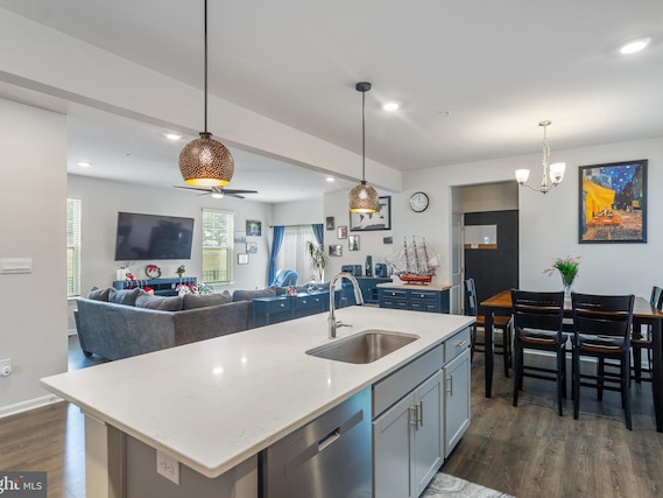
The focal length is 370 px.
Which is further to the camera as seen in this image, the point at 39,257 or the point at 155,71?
the point at 39,257

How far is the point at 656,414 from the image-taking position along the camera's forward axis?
2799 millimetres

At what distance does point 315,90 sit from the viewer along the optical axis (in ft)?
9.69

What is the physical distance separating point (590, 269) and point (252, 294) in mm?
4217

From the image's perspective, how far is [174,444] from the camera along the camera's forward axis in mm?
1023

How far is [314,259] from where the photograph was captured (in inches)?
325

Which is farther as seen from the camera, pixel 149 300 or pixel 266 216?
pixel 266 216

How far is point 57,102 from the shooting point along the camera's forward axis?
10.5 feet

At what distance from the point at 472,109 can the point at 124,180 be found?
5.93 m

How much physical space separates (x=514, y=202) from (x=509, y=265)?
1.04m

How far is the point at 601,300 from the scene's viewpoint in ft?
9.25

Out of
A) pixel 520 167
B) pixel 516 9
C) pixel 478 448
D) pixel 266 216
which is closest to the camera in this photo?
pixel 516 9

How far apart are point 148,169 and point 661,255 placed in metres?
6.84

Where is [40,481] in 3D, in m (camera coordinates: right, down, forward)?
(-1.74, 1.39, 2.27)

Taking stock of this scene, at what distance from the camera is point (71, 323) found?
20.3 ft

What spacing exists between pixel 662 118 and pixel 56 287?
5.91 metres

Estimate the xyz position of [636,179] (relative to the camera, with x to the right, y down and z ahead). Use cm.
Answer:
(352, -81, 422)

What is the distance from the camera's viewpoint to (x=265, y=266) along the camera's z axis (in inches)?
388

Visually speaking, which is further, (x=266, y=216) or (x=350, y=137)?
(x=266, y=216)

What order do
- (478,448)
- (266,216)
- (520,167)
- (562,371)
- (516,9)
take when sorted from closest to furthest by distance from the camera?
(516,9) < (478,448) < (562,371) < (520,167) < (266,216)

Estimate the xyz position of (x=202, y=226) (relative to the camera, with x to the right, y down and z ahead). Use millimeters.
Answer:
(-2836, -486, 8240)

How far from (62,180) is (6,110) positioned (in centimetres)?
66

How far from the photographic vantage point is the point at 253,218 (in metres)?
9.50
